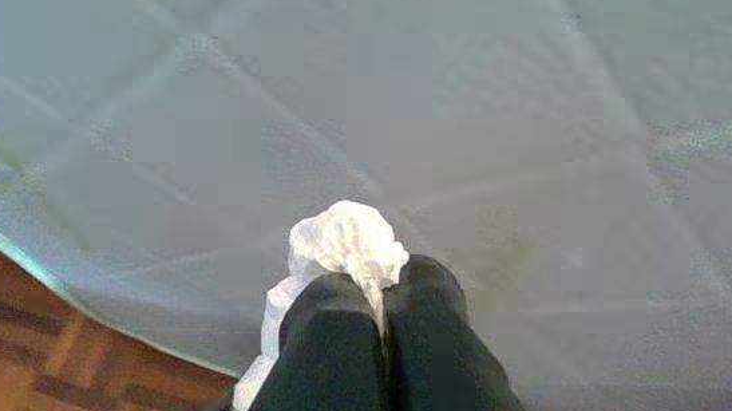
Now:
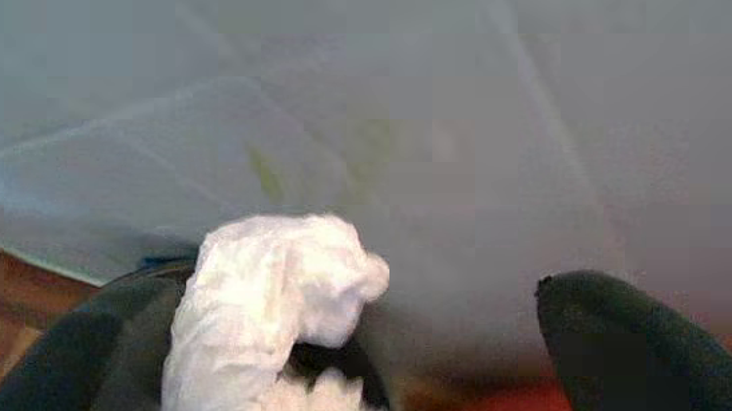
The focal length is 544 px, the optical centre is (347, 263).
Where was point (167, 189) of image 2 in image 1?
hidden
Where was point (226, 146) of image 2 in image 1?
hidden
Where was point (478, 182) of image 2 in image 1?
[611, 291]
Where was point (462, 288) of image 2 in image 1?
[588, 383]
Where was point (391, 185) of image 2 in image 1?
[520, 293]
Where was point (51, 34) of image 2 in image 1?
[228, 184]
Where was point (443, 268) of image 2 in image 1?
[569, 364]
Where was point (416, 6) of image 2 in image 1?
[560, 159]
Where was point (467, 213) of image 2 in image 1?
[598, 317]
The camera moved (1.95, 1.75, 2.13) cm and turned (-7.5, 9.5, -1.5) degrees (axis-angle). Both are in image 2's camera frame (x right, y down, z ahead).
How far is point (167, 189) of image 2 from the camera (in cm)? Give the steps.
In image 1: hidden, so can't triangulate
Estimated depth: about 32.8 cm
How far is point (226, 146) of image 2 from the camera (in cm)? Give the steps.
In image 1: hidden, so can't triangulate
Estimated depth: about 25.3 cm
